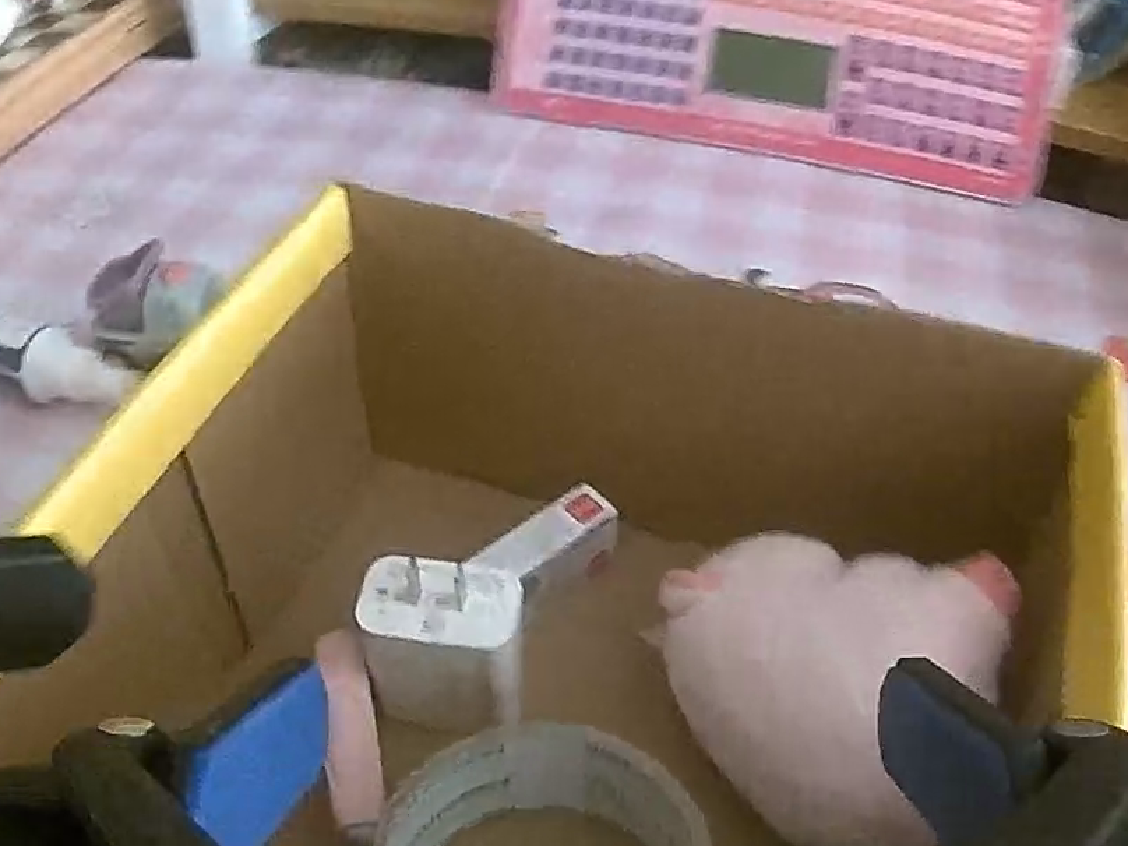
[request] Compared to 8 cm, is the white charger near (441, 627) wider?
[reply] no
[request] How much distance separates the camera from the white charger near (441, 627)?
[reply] 27.8 cm
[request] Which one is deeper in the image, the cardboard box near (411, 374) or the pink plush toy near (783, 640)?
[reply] the cardboard box
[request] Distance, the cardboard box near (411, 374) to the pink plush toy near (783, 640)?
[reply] 16.1 cm
